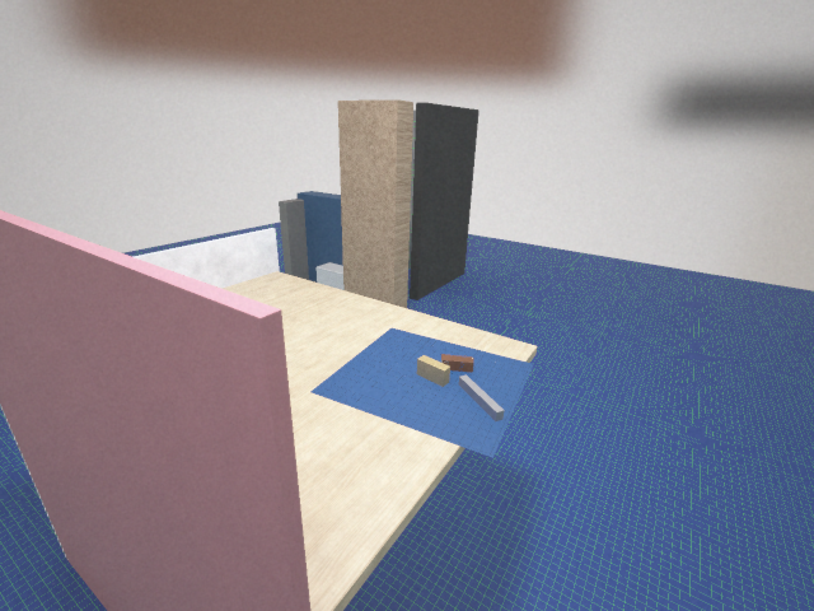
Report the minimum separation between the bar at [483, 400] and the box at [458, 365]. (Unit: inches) 2.0in
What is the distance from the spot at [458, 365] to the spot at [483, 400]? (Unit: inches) 6.3in
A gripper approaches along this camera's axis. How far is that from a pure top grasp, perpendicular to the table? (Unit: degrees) 67°
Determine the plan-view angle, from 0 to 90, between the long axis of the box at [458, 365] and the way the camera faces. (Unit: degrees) 84°
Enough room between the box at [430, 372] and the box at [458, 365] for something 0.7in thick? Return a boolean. True
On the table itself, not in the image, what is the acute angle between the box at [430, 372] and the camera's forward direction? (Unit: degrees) 50°
